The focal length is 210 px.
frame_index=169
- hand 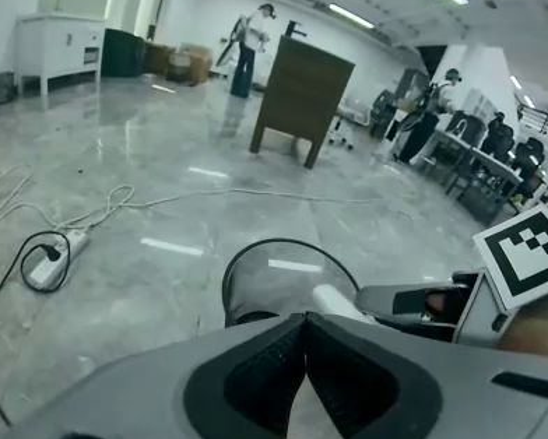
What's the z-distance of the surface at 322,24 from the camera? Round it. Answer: 14 ft
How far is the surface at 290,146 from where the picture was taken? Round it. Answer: 6 ft
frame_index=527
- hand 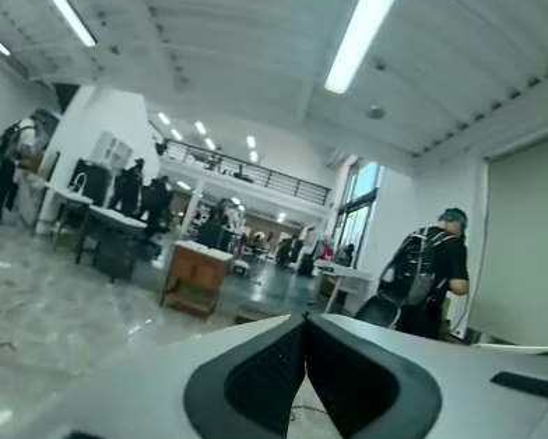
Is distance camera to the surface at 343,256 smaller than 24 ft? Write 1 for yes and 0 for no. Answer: 1
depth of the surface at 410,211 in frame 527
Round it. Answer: 9 ft
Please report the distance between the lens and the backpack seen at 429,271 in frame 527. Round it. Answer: 3 ft
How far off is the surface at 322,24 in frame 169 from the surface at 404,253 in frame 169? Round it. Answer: 20 ft
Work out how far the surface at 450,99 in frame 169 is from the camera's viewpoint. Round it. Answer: 7 ft
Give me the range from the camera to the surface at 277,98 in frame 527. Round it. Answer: 8 ft
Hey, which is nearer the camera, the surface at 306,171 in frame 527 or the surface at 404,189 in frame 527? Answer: the surface at 404,189 in frame 527
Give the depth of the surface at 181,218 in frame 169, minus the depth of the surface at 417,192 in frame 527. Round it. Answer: -6 ft
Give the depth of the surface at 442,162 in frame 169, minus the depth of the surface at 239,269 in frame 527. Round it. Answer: -4 ft
